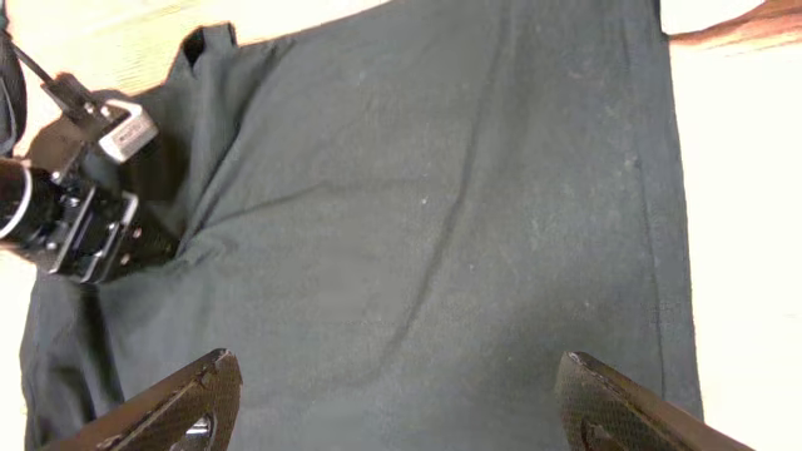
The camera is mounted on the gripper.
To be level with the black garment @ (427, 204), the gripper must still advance 20.6 cm.
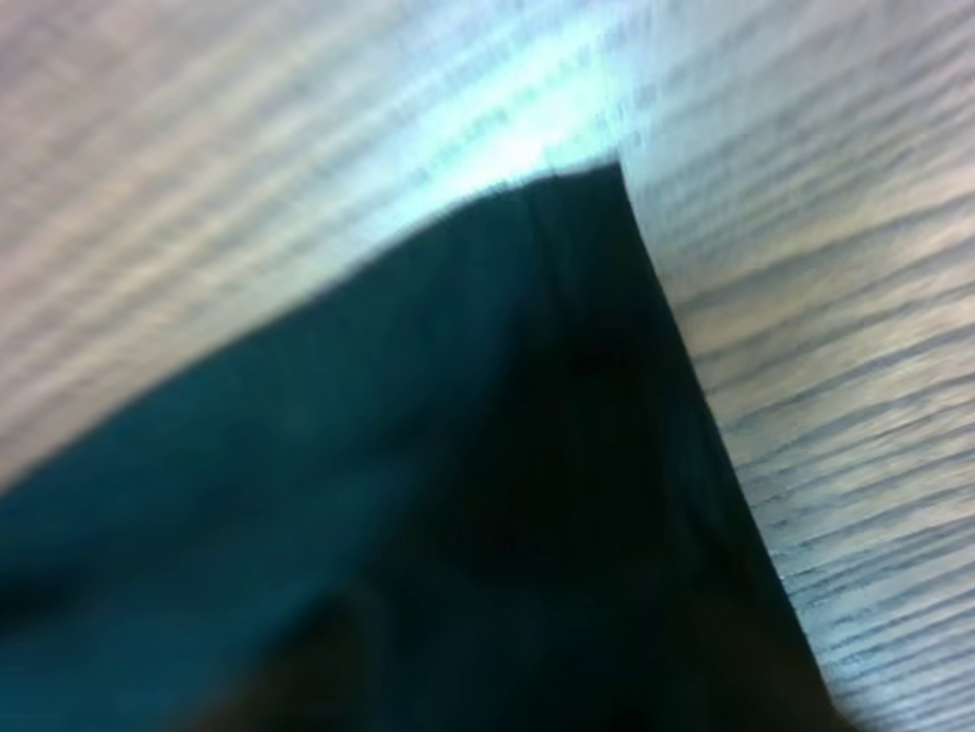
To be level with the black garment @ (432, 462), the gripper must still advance 6.1 cm.
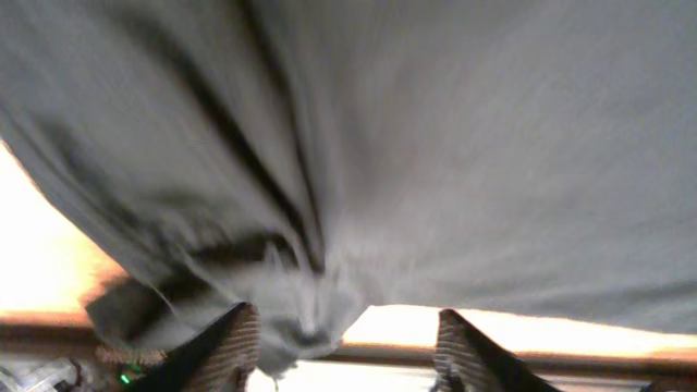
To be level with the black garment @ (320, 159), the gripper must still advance 9.2 cm.
